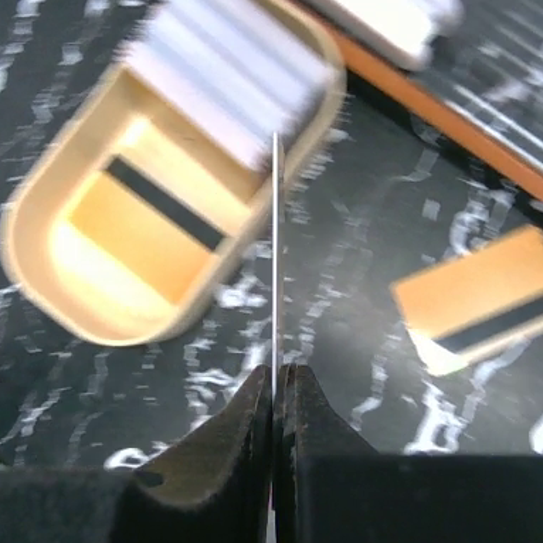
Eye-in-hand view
The tan oval tray at (88, 250) appears at a camera distance of 31 centimetres.
With the gripper as reference, the tan oval tray at (88, 250) sits to the left.
